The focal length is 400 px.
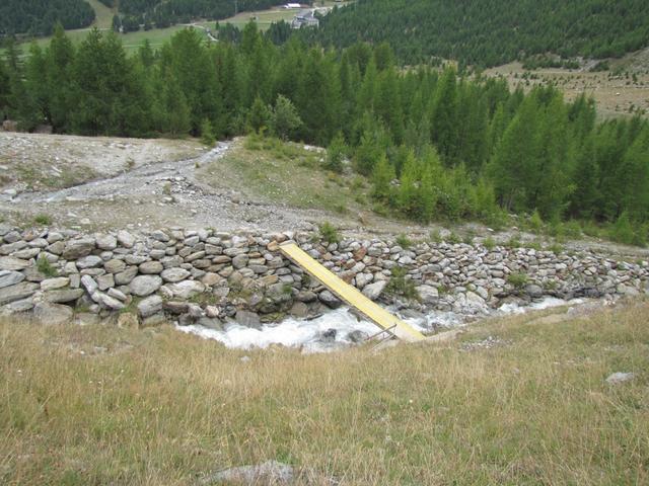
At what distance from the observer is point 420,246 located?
15906 millimetres

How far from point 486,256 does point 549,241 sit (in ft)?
16.9

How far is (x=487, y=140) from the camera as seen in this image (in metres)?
37.7

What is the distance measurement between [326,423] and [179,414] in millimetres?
1529

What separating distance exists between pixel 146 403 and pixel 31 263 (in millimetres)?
8949

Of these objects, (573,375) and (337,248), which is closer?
(573,375)

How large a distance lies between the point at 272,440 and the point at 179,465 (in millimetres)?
873

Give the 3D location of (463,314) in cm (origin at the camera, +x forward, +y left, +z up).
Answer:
(1376, -476, -244)

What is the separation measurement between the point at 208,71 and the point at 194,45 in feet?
6.82

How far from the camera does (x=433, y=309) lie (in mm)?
13852

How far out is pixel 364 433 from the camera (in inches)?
155

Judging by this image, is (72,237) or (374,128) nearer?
(72,237)

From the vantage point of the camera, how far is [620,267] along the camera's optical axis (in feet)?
60.6

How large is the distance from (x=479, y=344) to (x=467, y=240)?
9.53 m

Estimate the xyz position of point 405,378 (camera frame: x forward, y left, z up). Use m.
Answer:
(5.91, -1.18, -1.99)

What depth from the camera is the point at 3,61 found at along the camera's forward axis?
28172 millimetres

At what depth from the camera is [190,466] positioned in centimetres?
318

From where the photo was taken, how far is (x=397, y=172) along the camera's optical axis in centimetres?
2505

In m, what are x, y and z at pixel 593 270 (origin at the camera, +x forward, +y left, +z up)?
(17.62, -11.78, -1.22)

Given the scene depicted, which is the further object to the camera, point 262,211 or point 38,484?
point 262,211

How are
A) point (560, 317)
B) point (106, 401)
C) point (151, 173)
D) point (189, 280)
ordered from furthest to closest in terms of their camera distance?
1. point (151, 173)
2. point (189, 280)
3. point (560, 317)
4. point (106, 401)

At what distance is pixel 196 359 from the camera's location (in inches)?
281

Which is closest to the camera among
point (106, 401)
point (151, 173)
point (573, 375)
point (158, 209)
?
point (106, 401)
